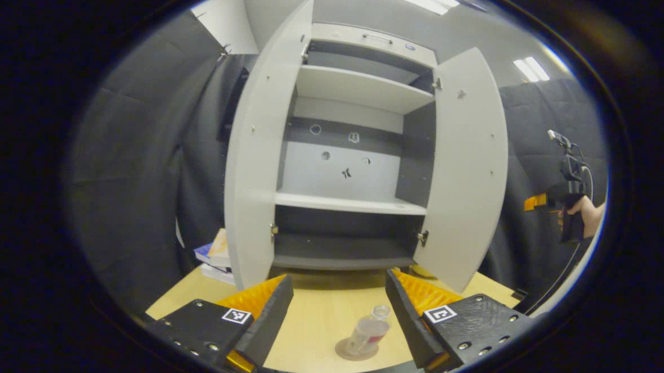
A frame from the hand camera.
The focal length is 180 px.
(1) Could you estimate how far the point at (442, 232) is from the camera?
Solution: 43.7 centimeters
(2) camera distance: the point at (291, 124) less than the point at (341, 208)? (yes/no)
Solution: No
(3) From the camera, how far is the point at (288, 215)?
Solution: 69.7 centimeters
